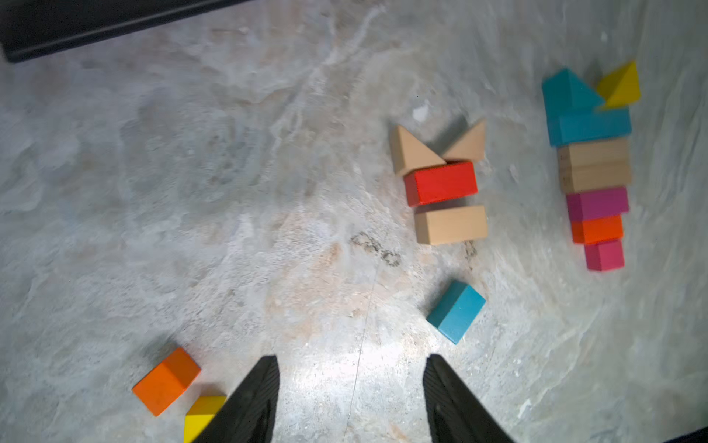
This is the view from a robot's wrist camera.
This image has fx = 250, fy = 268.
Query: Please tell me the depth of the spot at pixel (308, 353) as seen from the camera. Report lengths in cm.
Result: 23.9 cm
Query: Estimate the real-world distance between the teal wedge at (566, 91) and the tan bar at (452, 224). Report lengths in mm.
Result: 181 mm
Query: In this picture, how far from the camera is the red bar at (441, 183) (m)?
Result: 0.230 m
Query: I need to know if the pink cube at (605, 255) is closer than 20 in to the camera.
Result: Yes
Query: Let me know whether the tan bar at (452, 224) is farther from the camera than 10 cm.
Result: Yes
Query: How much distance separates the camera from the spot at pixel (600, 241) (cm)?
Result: 26.9 cm
